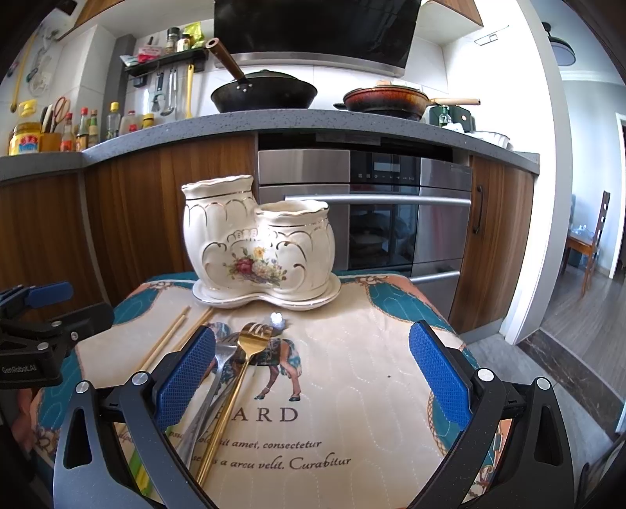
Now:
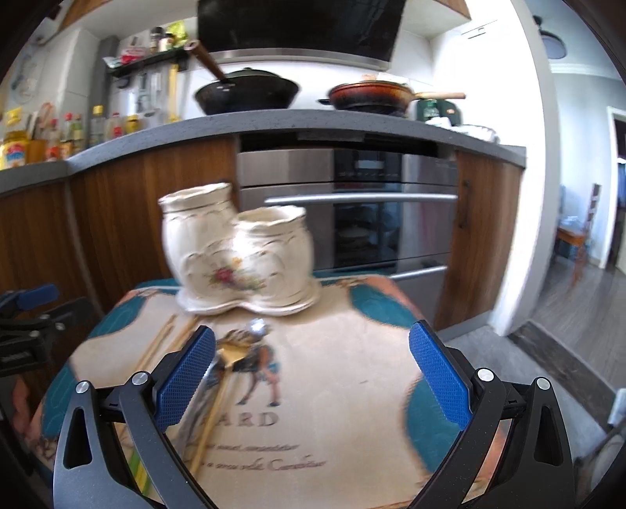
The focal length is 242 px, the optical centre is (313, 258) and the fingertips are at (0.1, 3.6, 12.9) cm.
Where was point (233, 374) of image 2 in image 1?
[250, 368]
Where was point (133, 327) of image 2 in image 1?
[143, 319]
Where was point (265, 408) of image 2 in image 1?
[285, 404]
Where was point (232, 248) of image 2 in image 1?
[254, 237]
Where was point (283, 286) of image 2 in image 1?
[304, 279]
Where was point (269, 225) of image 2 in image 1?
[295, 214]
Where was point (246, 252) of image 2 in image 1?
[269, 242]
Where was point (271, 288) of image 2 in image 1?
[291, 281]
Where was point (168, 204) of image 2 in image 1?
[189, 191]
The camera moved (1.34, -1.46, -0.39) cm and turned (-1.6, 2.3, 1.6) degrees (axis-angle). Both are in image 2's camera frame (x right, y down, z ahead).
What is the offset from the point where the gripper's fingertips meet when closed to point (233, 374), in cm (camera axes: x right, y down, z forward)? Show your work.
In image 1: (250, 368)
Lens distortion: too large to triangulate
Depth ≈ 19.6 cm
Right of the camera ≈ -7.4 cm
Down from the camera ≈ 10.7 cm
Offset = (right, down, depth) − fingertips = (-7.4, 10.7, 19.6) − (0.1, 3.6, 12.9) = (-7.5, 7.1, 6.7) cm
Would the fingertips close on that exact spot? no
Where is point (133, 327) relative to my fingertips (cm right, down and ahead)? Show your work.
In image 1: (143, 319)
Lens distortion: too large to triangulate
Depth ≈ 24.3 cm
Right of the camera ≈ -23.7 cm
Down from the camera ≈ 9.1 cm
Offset = (right, down, depth) − fingertips = (-23.7, 9.1, 24.3) − (0.1, 3.6, 12.9) = (-23.8, 5.5, 11.4) cm
Would the fingertips close on that exact spot? no
